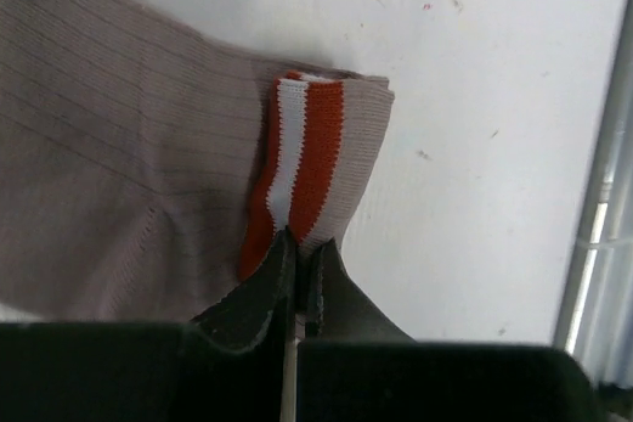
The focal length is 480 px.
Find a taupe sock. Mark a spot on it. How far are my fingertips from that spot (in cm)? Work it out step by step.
Where the fingertips would meet: at (310, 245), depth ≈ 14.9 cm
Taupe sock: at (103, 128), depth ≈ 12.7 cm
Ahead = object depth - fingertip depth = 12.7 - 14.9 = -2.2 cm
Right of the fingertips ≈ -5.5 cm
Down from the fingertips ≈ -3.4 cm
Straight-line distance = √(ahead² + right² + down²) = √((-2.2)² + (-5.5)² + (-3.4)²) = 6.8 cm
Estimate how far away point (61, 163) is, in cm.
12.3
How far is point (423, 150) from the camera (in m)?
0.188
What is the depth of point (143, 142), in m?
0.133
